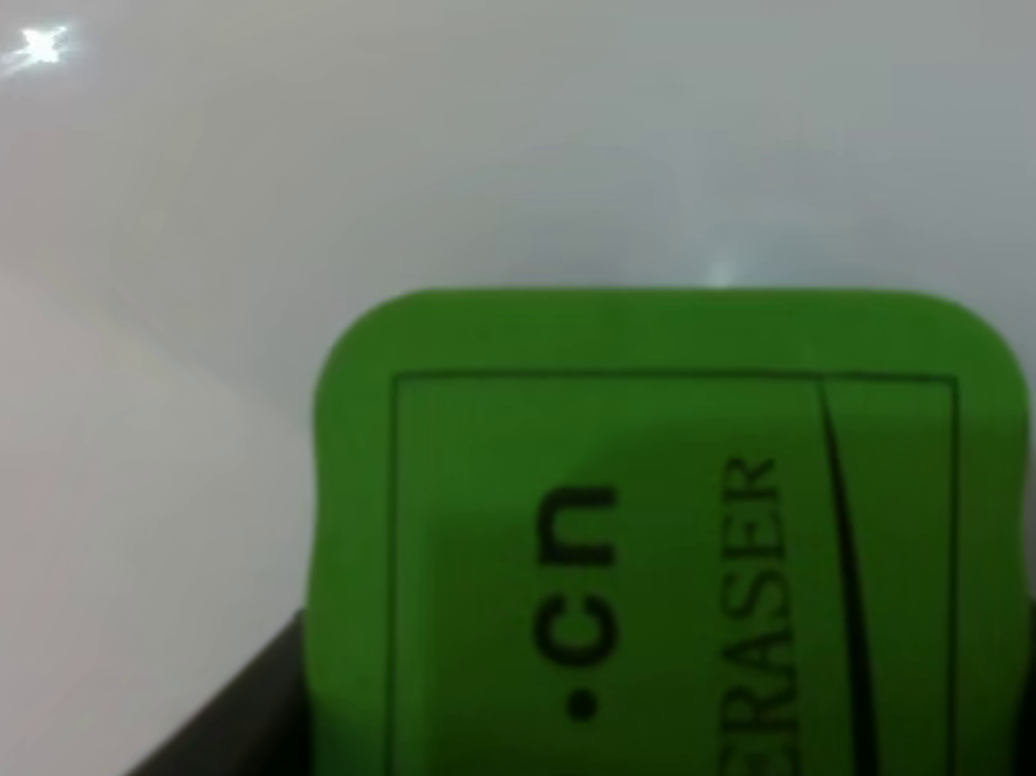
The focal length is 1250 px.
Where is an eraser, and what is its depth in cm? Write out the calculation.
Position in the image: (672, 548)
Opposite edges: (312, 571), (1024, 571)
Span in the image = 1024 - 312 = 712 px
True span ≈ 5.4 cm
Depth = focal length · true span / span in the image = 1250 · 5.4 / 712 = 9.5 cm
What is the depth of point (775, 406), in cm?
9.6
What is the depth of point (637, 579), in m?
0.10
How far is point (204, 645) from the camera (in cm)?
13.6
